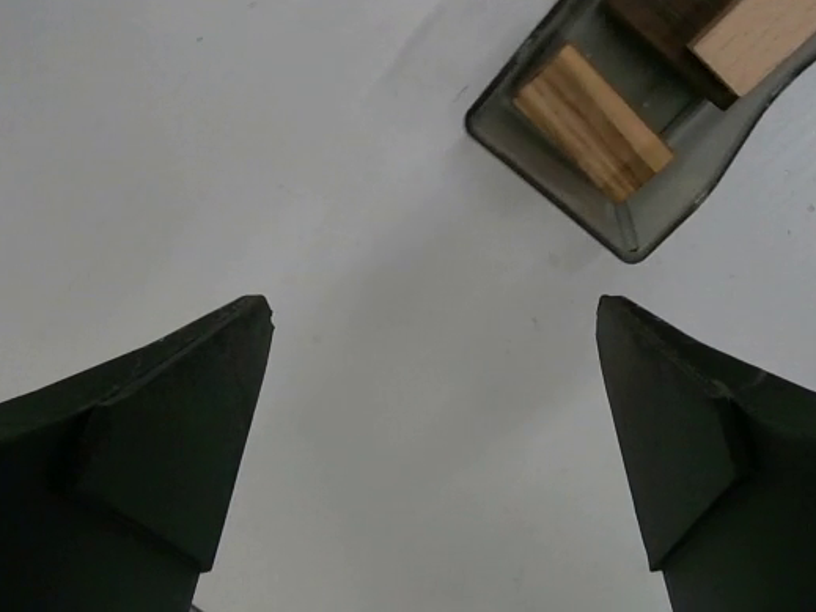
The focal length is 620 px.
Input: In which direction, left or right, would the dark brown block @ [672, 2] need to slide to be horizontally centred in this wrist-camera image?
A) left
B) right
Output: A
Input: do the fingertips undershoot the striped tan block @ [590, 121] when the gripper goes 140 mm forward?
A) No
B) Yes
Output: A
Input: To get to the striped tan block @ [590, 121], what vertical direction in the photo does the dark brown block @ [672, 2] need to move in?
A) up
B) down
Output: B
